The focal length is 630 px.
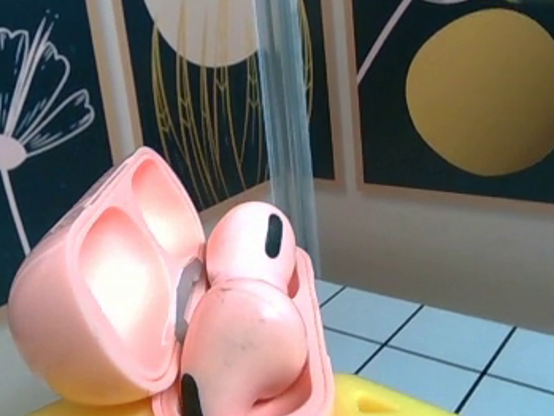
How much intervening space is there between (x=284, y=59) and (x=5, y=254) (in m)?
0.42

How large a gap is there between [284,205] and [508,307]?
1.009 ft

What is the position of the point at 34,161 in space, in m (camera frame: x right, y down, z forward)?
(-0.222, -0.043, 0.560)

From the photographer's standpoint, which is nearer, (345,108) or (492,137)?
(492,137)

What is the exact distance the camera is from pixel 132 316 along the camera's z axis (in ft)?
0.24

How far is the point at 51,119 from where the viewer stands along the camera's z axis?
1.863ft

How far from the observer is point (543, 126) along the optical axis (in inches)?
25.95

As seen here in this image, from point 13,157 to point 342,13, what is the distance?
420mm

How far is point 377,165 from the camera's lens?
0.79 m

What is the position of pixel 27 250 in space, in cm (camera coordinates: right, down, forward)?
(-22.9, 3.8, 56.6)

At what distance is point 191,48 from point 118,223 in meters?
0.65

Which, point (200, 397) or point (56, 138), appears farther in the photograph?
point (56, 138)

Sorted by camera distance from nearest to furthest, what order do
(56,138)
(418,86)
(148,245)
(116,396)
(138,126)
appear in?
(116,396), (148,245), (56,138), (138,126), (418,86)

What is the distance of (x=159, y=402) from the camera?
7.1 centimetres

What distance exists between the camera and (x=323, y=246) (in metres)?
0.88

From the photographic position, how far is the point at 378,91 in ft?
2.48

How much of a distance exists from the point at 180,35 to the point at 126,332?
0.65 m

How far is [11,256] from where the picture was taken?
55.2 centimetres

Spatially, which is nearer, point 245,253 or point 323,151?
point 245,253

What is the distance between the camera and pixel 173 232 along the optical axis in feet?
0.34

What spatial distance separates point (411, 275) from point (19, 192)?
0.48 m

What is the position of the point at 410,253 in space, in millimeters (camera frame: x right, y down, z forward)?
(166, 56, 801)

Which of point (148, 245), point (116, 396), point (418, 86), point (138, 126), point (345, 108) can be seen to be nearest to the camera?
point (116, 396)
